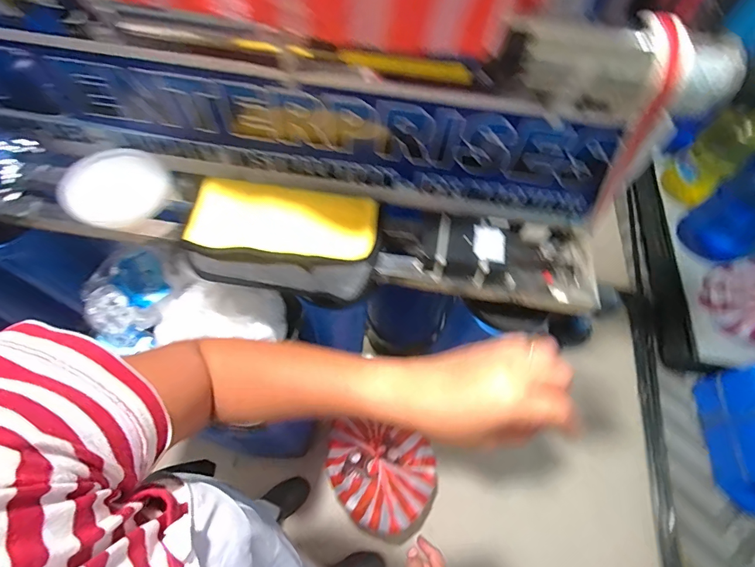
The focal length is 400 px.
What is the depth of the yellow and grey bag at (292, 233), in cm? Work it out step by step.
Edges: (184, 225), (376, 257)
True span ≈ 24.0 cm
Span in pixels = sqrt((376 - 184)^2 + (257 - 225)^2) = 195 px
Distance from the camera = focal length * true span / span in pixels = 400 * 24.0 / 195 = 49.2 cm
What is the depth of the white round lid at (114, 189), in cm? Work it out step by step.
Edges: (56, 189), (174, 189)
True span ≈ 14.5 cm
Span in pixels = 174 - 56 = 118 px
Distance from the camera = focal length * true span / span in pixels = 400 * 14.5 / 118 = 49.2 cm
